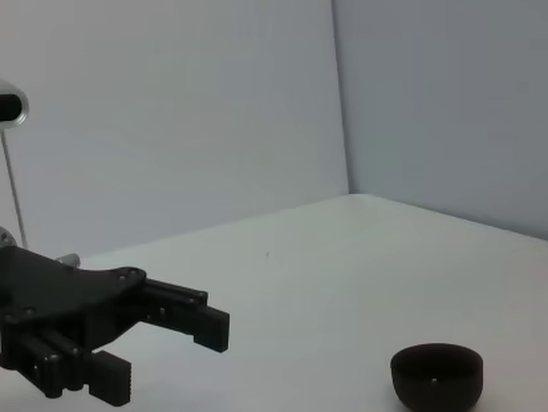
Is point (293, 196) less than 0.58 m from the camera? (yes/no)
No

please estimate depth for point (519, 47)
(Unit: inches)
About 28.1 in from the camera.

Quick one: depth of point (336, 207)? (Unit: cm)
Looks like 94.2 cm.

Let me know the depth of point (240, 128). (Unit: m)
Roughly 0.916 m from the viewpoint.

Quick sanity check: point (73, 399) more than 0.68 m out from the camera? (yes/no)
No

